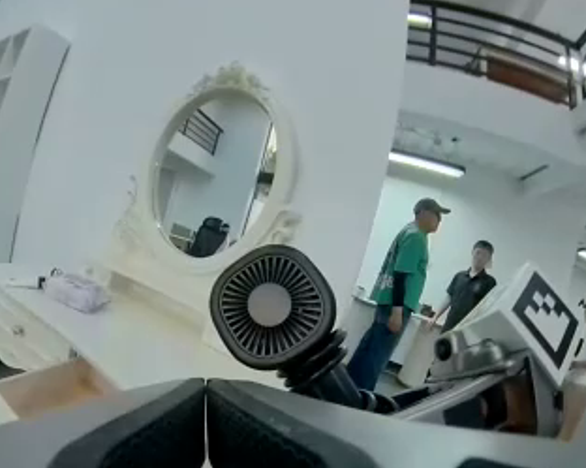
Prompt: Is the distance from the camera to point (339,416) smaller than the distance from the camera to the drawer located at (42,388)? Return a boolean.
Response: True

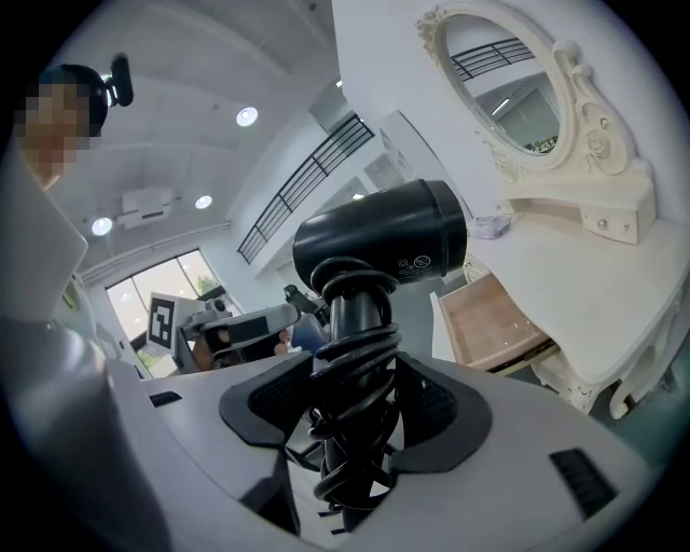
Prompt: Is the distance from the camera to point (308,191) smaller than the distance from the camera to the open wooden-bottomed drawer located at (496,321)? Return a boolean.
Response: False

